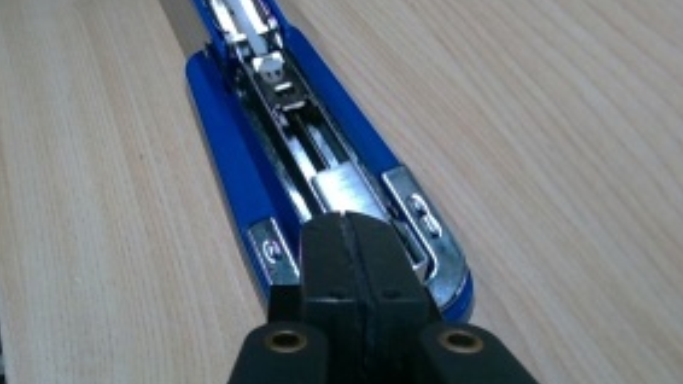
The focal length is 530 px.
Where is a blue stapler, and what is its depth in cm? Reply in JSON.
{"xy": [307, 165], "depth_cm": 15.0}
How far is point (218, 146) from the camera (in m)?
0.179
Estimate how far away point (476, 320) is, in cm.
15.2
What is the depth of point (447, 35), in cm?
21.2
